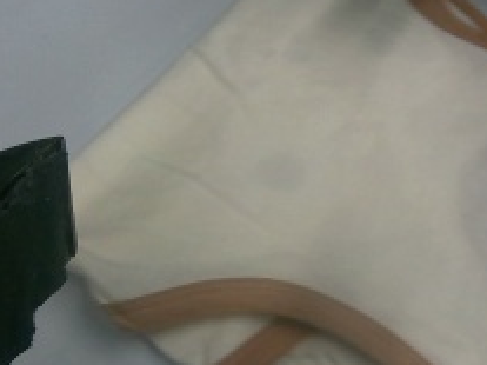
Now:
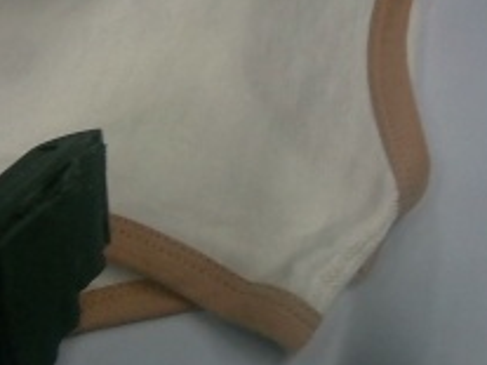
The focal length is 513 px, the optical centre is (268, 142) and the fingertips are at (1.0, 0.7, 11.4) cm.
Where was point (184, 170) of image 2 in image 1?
[419, 294]
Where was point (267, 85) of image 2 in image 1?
[480, 241]
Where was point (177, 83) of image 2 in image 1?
[412, 222]
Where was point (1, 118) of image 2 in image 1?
[283, 220]
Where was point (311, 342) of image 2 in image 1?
out of view
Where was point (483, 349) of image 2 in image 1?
out of view
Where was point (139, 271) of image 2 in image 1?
out of view
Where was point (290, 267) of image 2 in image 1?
out of view
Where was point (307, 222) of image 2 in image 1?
out of view
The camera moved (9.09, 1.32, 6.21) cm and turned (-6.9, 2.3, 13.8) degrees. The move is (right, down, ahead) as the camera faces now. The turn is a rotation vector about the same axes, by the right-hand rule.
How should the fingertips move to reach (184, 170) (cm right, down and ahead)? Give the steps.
Same point in image 1: (419, 294)
Lens distortion: small
With the camera's turn undone = (419, 294) rotated by (6.9, -2.3, -13.8) degrees = (417, 192)
Disparity in x = 417 - 184 = 233 px
Pixels from centre = 417 - 268 = 149 px
Depth = (focal length * move right - pixels from centre * move ahead) / disparity = (513 * 9.09 - 149 * 6.21) / 233 = (4663.17 - 925.29) / 233 = 3737.88 / 233 = 16.0 cm
Right of the camera = (x - centre x) * depth / focal length = (184 - 268) * 16.0 / 513 = -2.6 cm
Down from the camera = (y - centre y) * depth / focal length = (170 - 142) * 16.0 / 513 = 0.9 cm
Offset = (right, down, depth) - fingertips = (-2.6, 0.9, 16.0) - (1.0, 0.7, 11.4) = (-3.6, 0.2, 4.6) cm
Between the fingers? no
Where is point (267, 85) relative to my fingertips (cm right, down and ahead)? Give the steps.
Same point in image 1: (480, 241)
Lens distortion: small
With the camera's turn undone = (480, 241) rotated by (6.9, -2.3, -13.8) degrees = (464, 128)
Disparity in x = 464 - 267 = 197 px
Pixels from centre = 464 - 268 = 196 px
Depth = (focal length * move right - pixels from centre * move ahead) / disparity = (513 * 9.09 - 196 * 6.21) / 197 = (4663.17 - 1217.16) / 197 = 3446.01 / 197 = 17.5 cm
Right of the camera = (x - centre x) * depth / focal length = (267 - 268) * 17.5 / 513 = 0.0 cm
Down from the camera = (y - centre y) * depth / focal length = (85 - 142) * 17.5 / 513 = -1.9 cm
Offset = (right, down, depth) - fingertips = (0.0, -1.9, 17.5) - (1.0, 0.7, 11.4) = (-1.0, -2.6, 6.1) cm
Between the fingers? no
